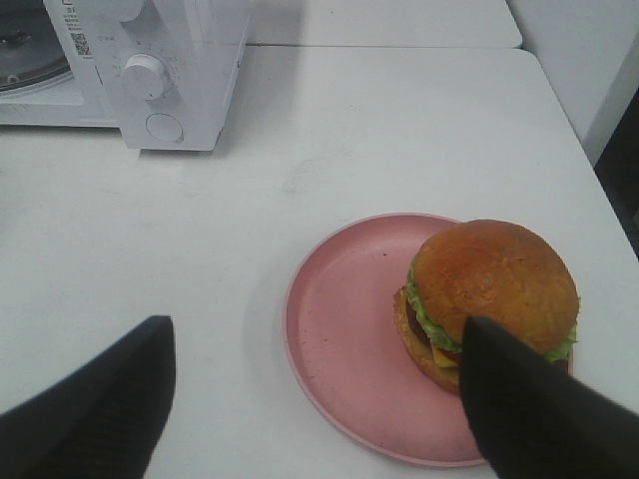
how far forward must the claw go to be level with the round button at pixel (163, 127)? 405 millimeters
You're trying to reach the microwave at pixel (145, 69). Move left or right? left
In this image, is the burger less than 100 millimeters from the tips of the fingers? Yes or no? no
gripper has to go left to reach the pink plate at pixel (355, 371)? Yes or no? no
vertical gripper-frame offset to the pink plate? 166 millimeters down
